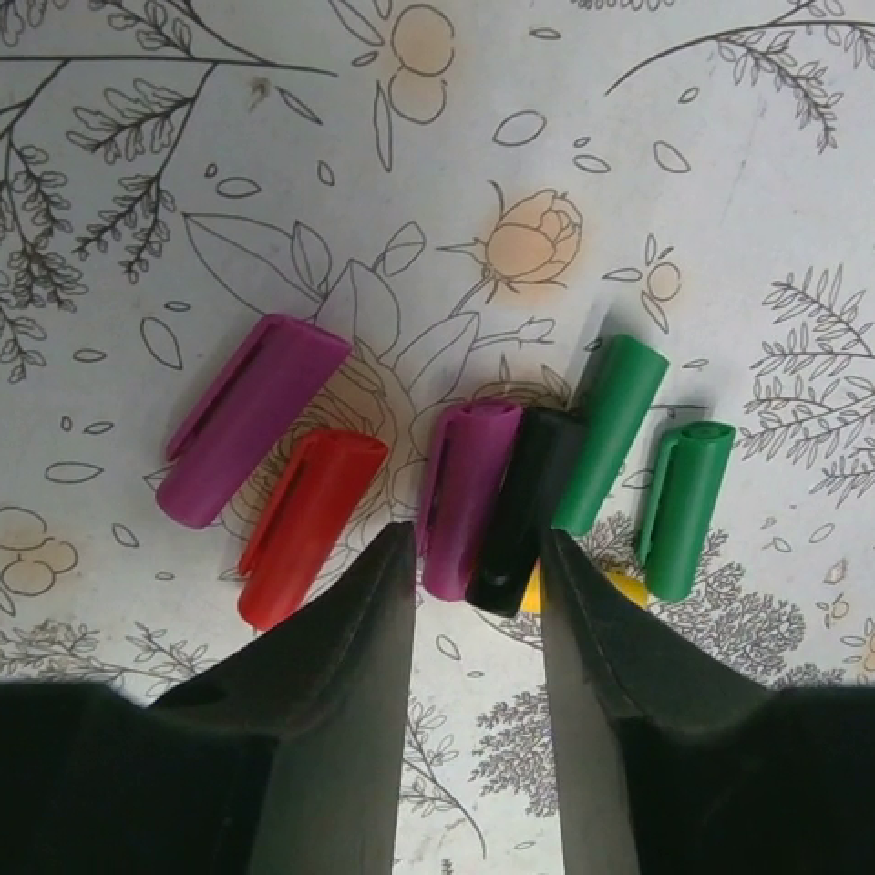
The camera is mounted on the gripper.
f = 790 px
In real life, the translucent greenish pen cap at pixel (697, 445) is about 4.1 cm long.
